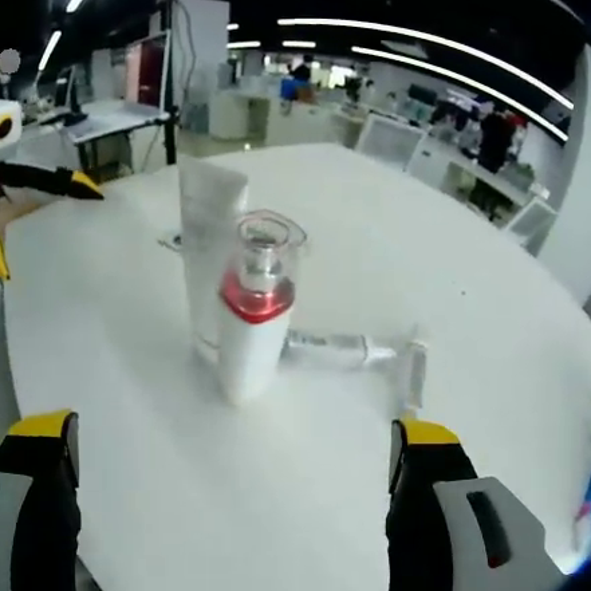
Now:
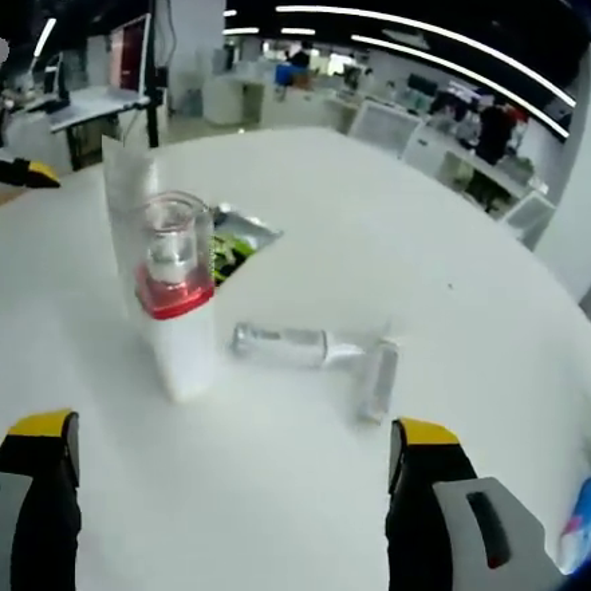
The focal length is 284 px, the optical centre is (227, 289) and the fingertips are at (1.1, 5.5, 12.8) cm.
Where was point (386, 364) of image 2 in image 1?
[417, 364]
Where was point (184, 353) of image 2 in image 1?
[255, 357]
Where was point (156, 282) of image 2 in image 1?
[247, 290]
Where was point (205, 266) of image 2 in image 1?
[287, 277]
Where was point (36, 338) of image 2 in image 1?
[79, 345]
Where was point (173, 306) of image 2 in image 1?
[261, 313]
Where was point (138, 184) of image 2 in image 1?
[229, 199]
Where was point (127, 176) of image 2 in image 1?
[211, 190]
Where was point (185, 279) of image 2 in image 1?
[273, 289]
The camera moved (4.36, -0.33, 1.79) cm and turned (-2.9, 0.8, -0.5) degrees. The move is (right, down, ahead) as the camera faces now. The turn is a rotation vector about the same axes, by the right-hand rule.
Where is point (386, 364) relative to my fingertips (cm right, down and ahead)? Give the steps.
Same point in image 1: (417, 364)
Lens distortion: too large to triangulate
Depth ~ 22.2 cm
Right of the camera ~ 14.5 cm
Down from the camera ~ 6.8 cm
From the fingertips = (right, down, depth) - fingertips = (14.5, 6.8, 22.2) - (1.1, 5.5, 12.8) = (13.4, 1.3, 9.4) cm
Between the fingers? no
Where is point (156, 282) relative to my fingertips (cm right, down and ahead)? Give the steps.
Same point in image 1: (247, 290)
Lens distortion: small
Without the rotation = (247, 290) rotated by (2.9, -0.8, 0.5) degrees = (243, 276)
Shift in x = 243 - 156 = 87 px
Pixels from centre = 243 - 227 = 16 px
Depth = (focal length * move right - pixels from centre * move ahead) / shift = (284 * 4.36 - 16 * 1.79) / 87 = (1238.24 - 28.64) / 87 = 1209.6 / 87 = 13.9 cm
Right of the camera = (x - centre x) * depth / focal length = (156 - 227) * 13.9 / 284 = -3.5 cm
Down from the camera = (y - centre y) * depth / focal length = (282 - 289) * 13.9 / 284 = -0.3 cm
From the fingertips = (right, down, depth) - fingertips = (-3.5, -0.3, 13.9) - (1.1, 5.5, 12.8) = (-4.6, -5.8, 1.1) cm
Between the fingers? no
